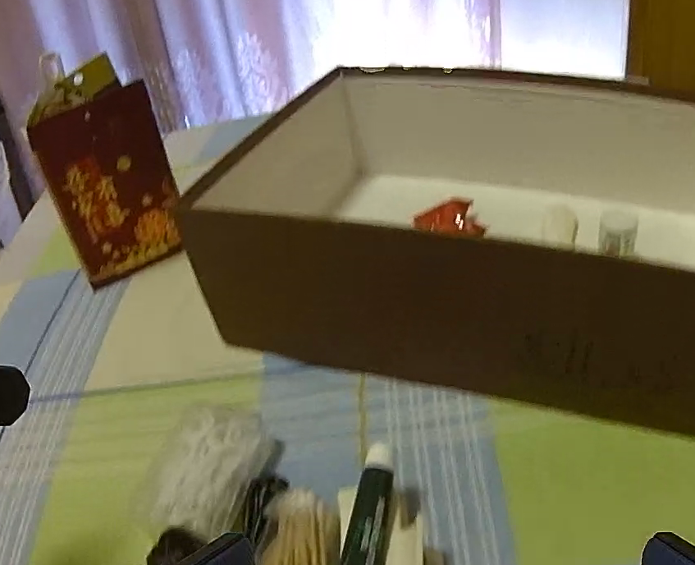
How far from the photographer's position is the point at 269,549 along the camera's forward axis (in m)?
0.27

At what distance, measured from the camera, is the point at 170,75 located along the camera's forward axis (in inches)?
59.81

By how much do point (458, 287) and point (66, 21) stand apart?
1521 mm

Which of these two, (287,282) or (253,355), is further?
(253,355)

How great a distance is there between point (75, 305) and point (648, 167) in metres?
0.51

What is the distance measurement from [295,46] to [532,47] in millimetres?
632

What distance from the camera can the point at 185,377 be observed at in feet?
1.39

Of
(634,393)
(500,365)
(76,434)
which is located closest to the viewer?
(634,393)

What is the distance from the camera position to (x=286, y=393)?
1.293ft

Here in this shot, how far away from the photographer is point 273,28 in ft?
4.96

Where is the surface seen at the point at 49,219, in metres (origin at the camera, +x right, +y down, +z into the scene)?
(-0.356, -0.087, 0.672)

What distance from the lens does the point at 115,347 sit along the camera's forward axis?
1.529ft

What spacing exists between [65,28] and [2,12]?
0.702 ft

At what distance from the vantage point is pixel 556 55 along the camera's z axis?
1.05 meters

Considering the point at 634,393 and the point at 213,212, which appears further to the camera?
the point at 213,212

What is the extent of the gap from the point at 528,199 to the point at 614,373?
251 mm

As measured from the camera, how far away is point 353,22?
1499 millimetres

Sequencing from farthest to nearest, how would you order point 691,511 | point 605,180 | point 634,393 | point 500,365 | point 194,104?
point 194,104 → point 605,180 → point 500,365 → point 634,393 → point 691,511

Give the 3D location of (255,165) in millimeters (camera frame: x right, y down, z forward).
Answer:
(-69, -88, 449)

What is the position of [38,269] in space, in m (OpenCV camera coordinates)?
(-0.327, -0.026, 0.590)

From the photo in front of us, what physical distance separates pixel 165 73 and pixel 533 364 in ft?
4.78

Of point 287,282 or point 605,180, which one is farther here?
point 605,180

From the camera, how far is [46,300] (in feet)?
1.78
